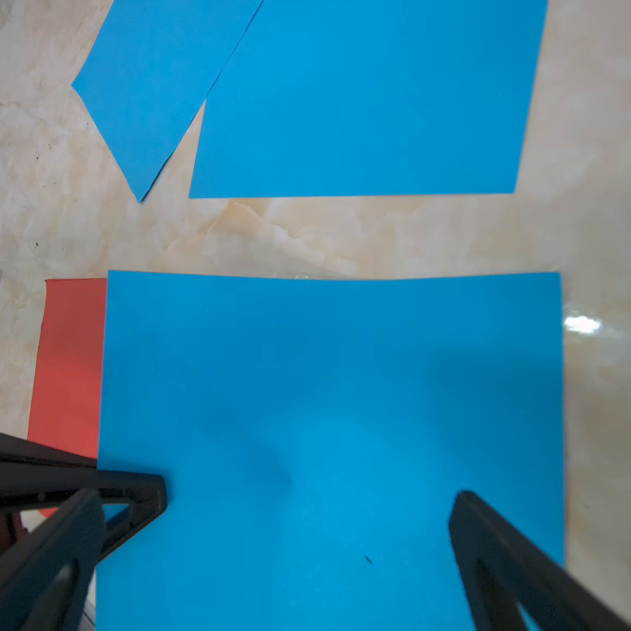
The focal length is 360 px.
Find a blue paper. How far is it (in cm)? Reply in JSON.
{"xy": [318, 405], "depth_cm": 16.6}
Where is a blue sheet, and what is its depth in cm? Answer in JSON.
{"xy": [164, 46], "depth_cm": 28.6}
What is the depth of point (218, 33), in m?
0.249
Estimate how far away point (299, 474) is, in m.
0.165
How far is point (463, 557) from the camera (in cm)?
9.1
